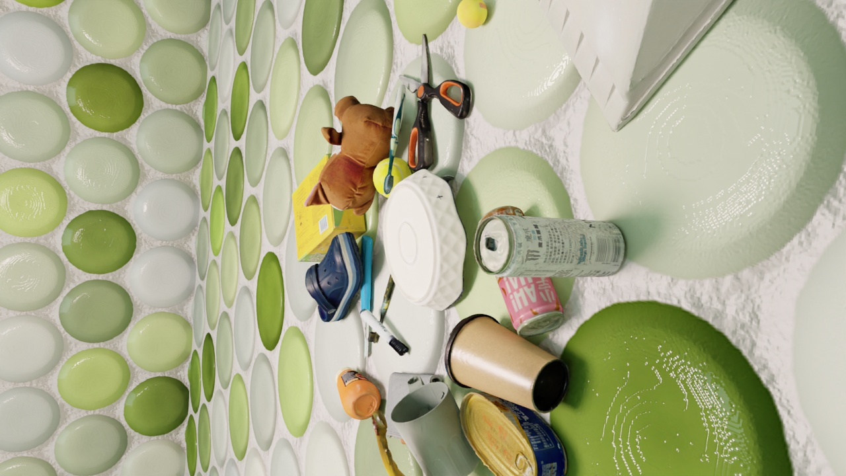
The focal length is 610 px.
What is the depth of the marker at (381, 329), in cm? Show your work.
Edges: (361, 311), (405, 354)
Real span across the line of sight ≈ 10.3 cm
Span in the image = √((405 − 361)² + (354 − 311)²) = 62 px
Distance = focal length × real span / span in the image = 610 × 10.3 / 62 = 101.3 cm
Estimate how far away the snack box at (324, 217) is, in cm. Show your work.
Edges: (318, 162), (360, 235)
Real span across the line of sight ≈ 16.9 cm
Span in the image = √((360 − 318)² + (235 − 162)²) = 84 px
Distance = focal length × real span / span in the image = 610 × 16.9 / 84 = 122.7 cm
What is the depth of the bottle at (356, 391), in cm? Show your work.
Edges: (355, 370), (355, 419)
Real span across the line of sight ≈ 8.8 cm
Span in the image = 419 − 370 = 49 px
Distance = focal length × real span / span in the image = 610 × 8.8 / 49 = 109.6 cm
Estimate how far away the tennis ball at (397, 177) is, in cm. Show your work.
Edges: (376, 191), (405, 161)
Real span across the line of sight ≈ 6.7 cm
Span in the image = √((405 − 376)² + (191 − 161)²) = 42 px
Distance = focal length × real span / span in the image = 610 × 6.7 / 42 = 97.3 cm
